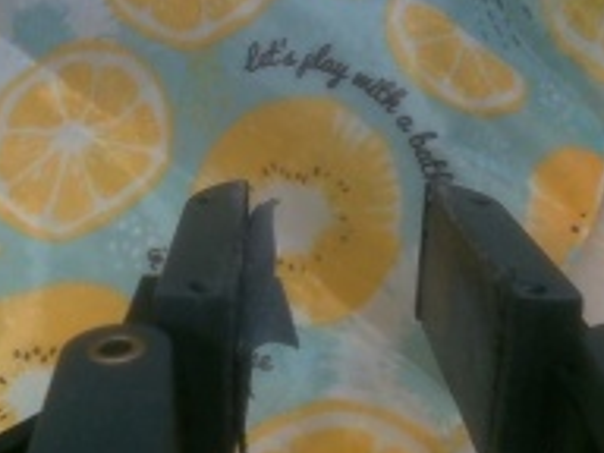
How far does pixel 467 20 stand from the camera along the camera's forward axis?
0.492 feet

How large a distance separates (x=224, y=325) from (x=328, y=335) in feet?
0.192

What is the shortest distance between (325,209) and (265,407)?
4.2 cm

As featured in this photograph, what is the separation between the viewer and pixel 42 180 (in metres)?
0.153

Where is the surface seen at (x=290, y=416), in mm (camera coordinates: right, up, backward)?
(-2, -37, -136)

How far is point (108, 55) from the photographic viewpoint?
0.508ft

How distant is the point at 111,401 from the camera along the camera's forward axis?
6.2 centimetres

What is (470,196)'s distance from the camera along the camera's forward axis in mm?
99

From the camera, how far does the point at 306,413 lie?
0.136 metres

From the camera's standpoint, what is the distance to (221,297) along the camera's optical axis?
7.5cm

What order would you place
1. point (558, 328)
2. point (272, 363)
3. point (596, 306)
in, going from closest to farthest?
point (558, 328) → point (272, 363) → point (596, 306)

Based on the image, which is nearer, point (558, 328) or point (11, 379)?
point (558, 328)

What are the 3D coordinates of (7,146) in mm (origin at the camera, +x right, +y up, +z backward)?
(-69, 19, -156)

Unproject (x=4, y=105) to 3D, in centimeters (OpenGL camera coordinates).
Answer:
(-7.1, 2.9, -15.9)

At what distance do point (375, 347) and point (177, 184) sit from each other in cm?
5.6

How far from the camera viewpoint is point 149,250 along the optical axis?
14.0 cm

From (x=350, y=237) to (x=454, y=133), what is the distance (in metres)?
0.032

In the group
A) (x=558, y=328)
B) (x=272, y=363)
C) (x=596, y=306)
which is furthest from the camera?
(x=596, y=306)

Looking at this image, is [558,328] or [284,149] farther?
[284,149]

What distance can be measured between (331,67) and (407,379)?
0.066 m

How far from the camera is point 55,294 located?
5.76 inches

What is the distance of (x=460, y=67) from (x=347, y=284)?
0.178 feet

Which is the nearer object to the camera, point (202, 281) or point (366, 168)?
point (202, 281)
